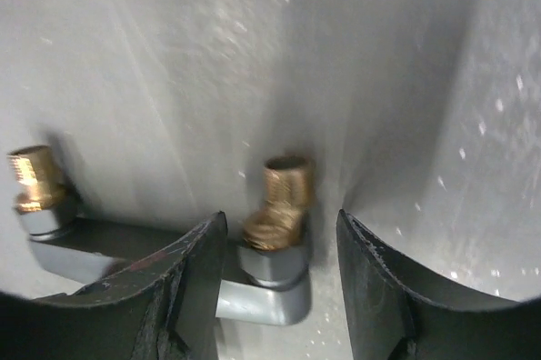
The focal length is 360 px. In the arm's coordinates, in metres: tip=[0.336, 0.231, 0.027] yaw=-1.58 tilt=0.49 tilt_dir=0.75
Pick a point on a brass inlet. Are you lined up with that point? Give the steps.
Brass inlet: at (37, 172)
Where the gripper would land: (281, 219)
Error right in the image ~ -0.137 m
Error up in the image ~ -0.003 m
Image right, in the arm's axes = (cos(yaw), sin(yaw)) = (cos(-1.58), sin(-1.58)) = (-0.009, -1.000)
Image up, in the arm's axes = (-sin(yaw), cos(yaw)) = (1.000, -0.009)
Move = error right * image right + error up * image up = -0.137 * (-0.009, -1.000) + (-0.003) * (1.000, -0.009) = (-0.002, 0.137) m
New position = tip + move = (0.336, 0.231) + (-0.002, 0.137) = (0.334, 0.368) m
Distance to move = sqrt((-0.002)**2 + 0.137**2) = 0.137 m
Lined up (within 0.02 m)? 0.137 >= 0.02, so no
